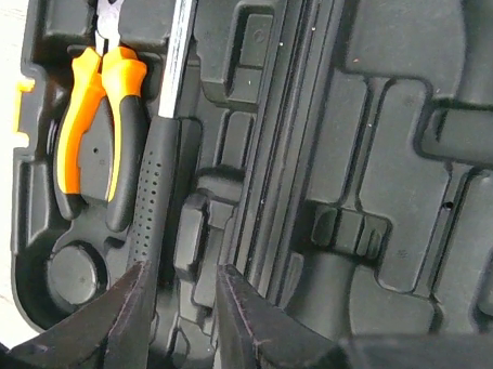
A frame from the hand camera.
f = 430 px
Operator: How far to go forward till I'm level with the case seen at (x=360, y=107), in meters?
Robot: 0.055 m
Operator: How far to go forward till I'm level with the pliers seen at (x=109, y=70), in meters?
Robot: 0.109 m
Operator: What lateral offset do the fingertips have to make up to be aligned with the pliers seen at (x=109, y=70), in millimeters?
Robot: 37 mm left
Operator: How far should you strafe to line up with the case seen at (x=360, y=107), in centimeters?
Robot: 6.8 cm right
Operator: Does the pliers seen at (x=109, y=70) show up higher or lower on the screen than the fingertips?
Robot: higher
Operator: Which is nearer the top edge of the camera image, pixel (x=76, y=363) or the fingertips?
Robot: the fingertips
